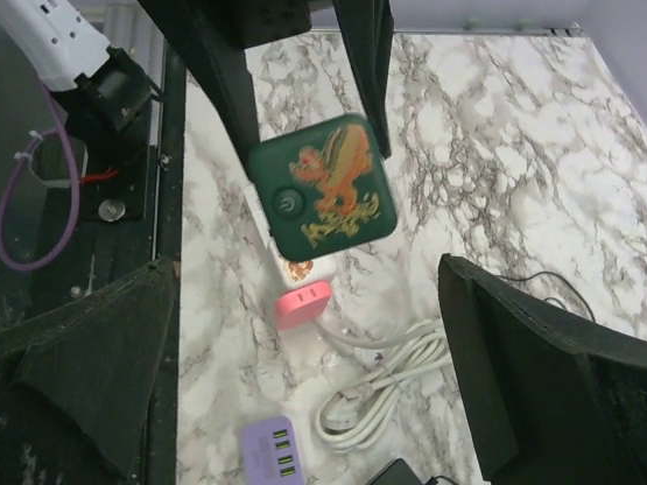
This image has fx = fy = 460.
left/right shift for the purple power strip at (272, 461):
Left by 0.043 m.
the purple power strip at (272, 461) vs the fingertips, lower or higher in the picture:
Lower.
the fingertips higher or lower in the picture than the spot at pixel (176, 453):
Higher.
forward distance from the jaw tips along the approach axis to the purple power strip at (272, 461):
0.009 m.
